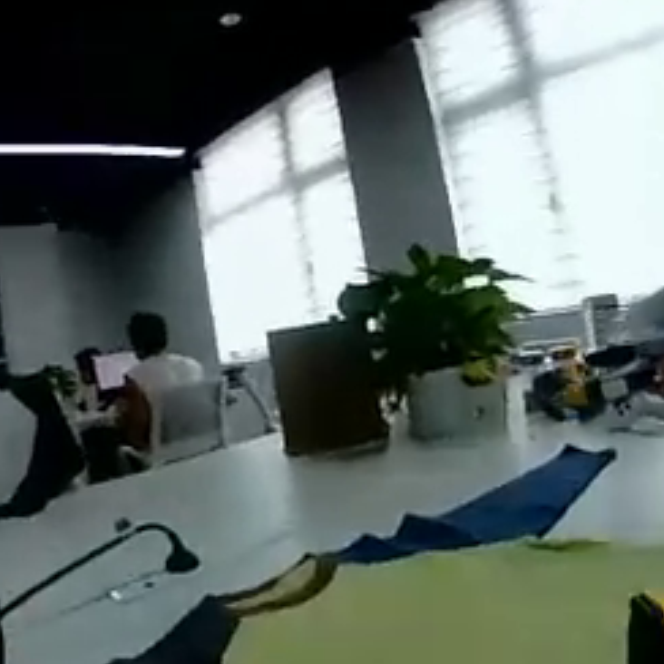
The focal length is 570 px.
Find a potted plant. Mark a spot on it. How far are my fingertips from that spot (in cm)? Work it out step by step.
Where the fingertips would meet: at (310, 571), depth ≈ 12.4 cm
Potted plant: at (439, 317), depth ≈ 106.3 cm
Forward = object depth - fingertip depth = 106.3 - 12.4 = 93.9 cm
Right of the fingertips ≈ 22.4 cm
Down from the fingertips ≈ -11.5 cm
Straight-line distance = √(forward² + right² + down²) = √(93.9² + 22.4² + (-11.5)²) = 97.2 cm
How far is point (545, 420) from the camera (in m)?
1.025
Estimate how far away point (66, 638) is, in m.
0.417
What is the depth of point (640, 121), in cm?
208.2
